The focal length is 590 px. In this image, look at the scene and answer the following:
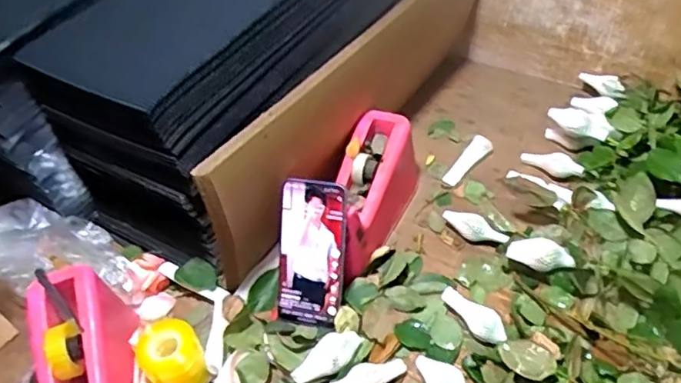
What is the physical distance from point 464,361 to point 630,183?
276 mm

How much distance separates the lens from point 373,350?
0.633 meters

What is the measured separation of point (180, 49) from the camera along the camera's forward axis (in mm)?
1070

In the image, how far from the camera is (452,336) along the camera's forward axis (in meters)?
0.641

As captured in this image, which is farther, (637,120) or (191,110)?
(637,120)

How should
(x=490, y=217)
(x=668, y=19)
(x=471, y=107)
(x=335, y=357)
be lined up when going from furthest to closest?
(x=471, y=107) → (x=668, y=19) → (x=490, y=217) → (x=335, y=357)

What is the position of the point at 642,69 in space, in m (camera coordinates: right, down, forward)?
(0.444, -0.179, 0.850)

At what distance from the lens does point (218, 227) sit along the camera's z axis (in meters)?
0.627

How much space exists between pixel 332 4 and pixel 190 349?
1.549 feet

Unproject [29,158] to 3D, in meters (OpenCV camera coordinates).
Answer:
(-0.378, -0.040, 0.744)

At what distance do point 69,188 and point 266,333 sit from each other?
342 millimetres

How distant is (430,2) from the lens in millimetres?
805

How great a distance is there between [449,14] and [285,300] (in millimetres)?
491

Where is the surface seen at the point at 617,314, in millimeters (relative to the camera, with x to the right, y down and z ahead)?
(299, 133, 630)

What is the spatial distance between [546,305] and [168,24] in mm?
770

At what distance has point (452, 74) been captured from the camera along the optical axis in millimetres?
986

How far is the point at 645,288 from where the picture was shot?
0.589 metres

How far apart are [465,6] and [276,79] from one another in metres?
0.364

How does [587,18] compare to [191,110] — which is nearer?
[191,110]

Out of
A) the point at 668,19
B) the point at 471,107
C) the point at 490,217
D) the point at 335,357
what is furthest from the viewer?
the point at 471,107

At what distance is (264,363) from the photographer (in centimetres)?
62.3

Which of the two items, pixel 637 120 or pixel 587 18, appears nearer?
pixel 637 120

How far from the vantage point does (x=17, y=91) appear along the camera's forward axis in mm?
740
